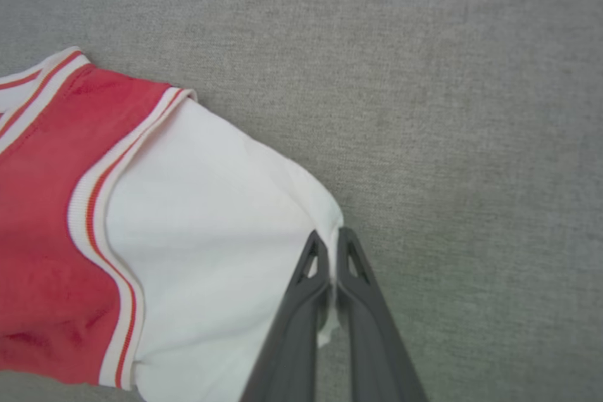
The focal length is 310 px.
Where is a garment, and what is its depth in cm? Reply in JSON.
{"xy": [122, 219], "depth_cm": 13.4}
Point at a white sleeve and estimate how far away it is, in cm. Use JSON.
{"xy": [217, 208], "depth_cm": 12.9}
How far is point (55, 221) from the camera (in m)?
0.140
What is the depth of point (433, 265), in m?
0.129
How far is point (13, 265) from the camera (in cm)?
15.1
